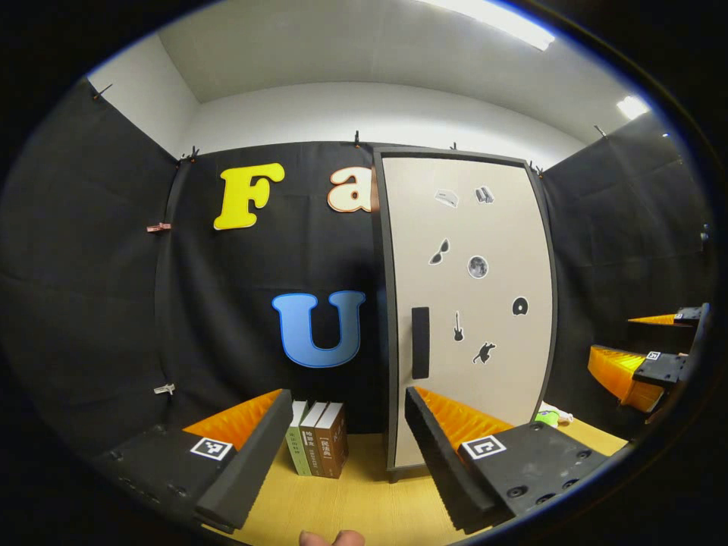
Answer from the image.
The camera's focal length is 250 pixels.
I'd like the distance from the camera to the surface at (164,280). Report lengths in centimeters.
67.9cm

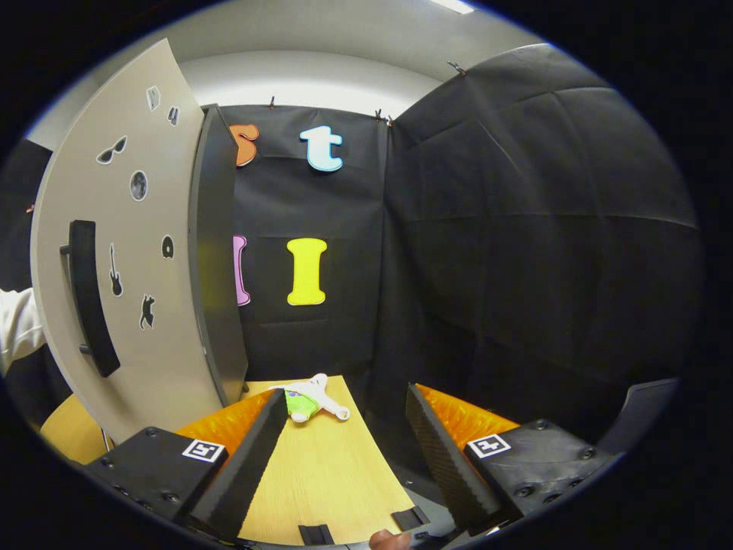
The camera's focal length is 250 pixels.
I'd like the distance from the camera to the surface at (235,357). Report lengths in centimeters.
25.2cm

